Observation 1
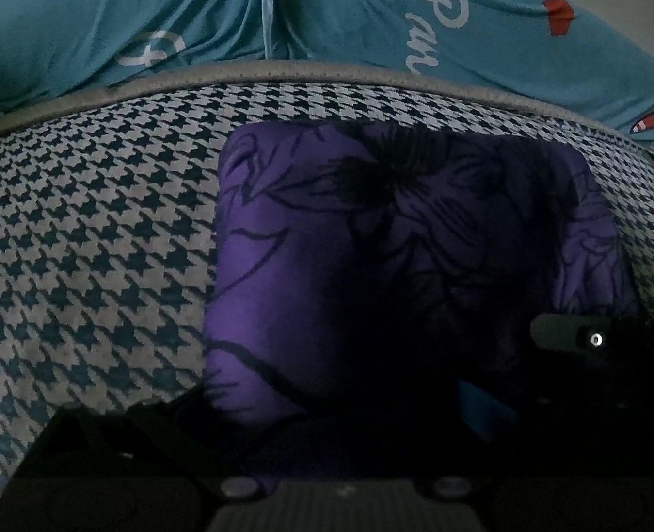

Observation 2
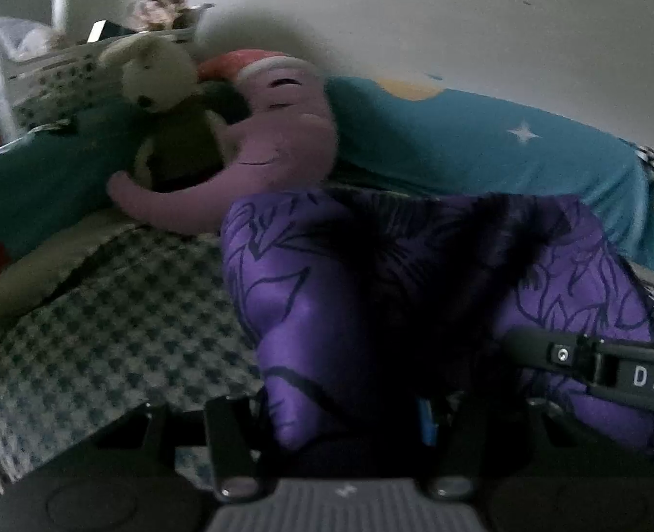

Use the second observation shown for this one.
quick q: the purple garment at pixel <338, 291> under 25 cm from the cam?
Yep
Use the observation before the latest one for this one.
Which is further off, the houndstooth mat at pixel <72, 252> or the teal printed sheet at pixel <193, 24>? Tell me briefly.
Probably the teal printed sheet.
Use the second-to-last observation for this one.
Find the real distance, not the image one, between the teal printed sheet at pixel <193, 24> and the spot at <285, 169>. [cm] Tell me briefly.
About 26.4 cm apart.
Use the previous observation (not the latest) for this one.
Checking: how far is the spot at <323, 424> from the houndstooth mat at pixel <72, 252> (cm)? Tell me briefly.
About 18.3 cm, straight-line.
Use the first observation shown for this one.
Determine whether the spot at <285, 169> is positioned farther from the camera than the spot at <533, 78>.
Nope
